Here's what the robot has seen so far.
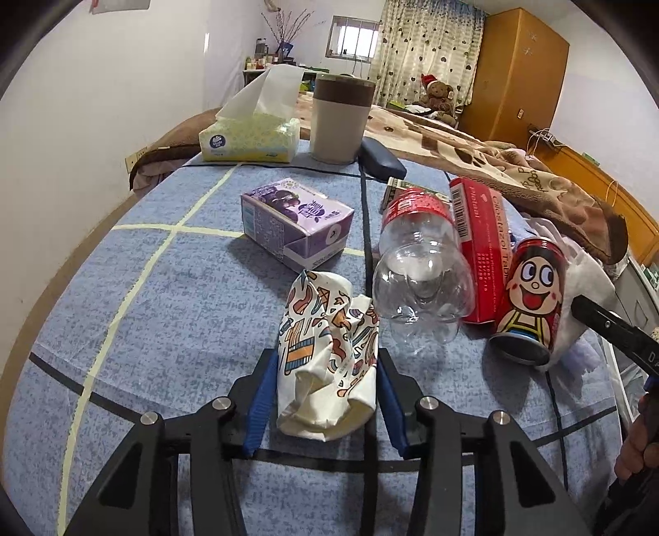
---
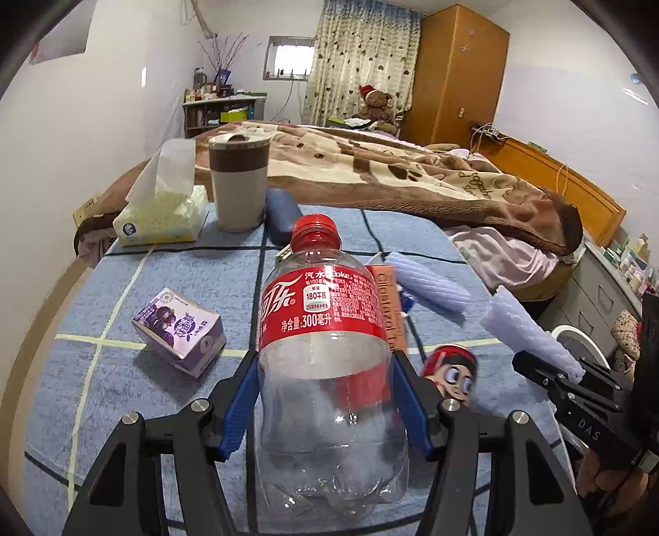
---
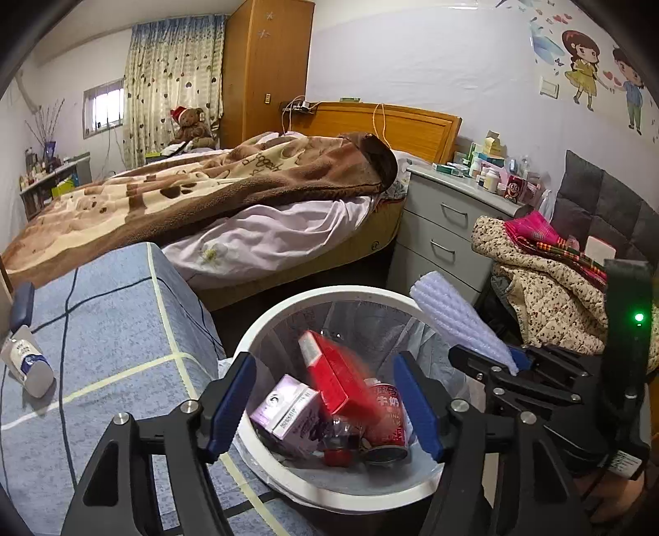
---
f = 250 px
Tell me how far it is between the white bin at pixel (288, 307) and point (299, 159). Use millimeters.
808

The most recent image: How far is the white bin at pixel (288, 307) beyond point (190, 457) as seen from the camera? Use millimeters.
223

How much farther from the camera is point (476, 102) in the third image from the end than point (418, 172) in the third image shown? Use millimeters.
843

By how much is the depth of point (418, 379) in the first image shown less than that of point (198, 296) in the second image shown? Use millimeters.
112

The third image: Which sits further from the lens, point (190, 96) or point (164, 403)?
point (190, 96)

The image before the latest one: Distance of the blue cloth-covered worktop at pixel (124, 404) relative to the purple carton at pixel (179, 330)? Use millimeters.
90

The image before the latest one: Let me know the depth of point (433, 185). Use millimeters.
844

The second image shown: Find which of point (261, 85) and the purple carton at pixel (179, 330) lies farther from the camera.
point (261, 85)

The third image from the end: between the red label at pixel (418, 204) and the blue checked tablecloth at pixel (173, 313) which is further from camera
red label

